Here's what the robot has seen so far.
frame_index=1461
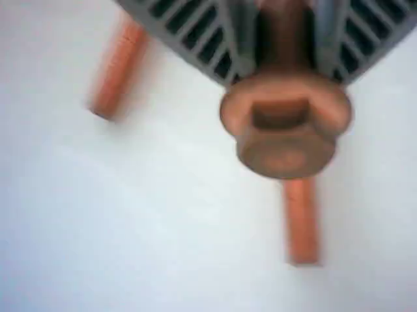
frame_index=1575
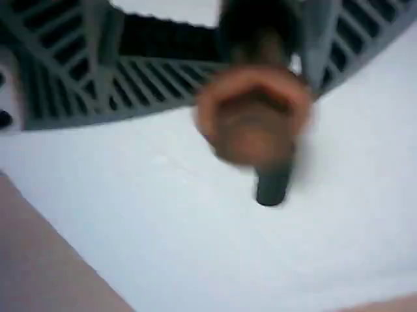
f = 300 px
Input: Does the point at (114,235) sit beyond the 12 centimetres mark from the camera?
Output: Yes.
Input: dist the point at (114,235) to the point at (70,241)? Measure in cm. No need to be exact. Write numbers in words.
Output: Three centimetres.
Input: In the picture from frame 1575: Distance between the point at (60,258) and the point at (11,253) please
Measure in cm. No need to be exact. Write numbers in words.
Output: Three centimetres.
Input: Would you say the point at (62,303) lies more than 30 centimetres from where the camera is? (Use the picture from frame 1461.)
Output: No.
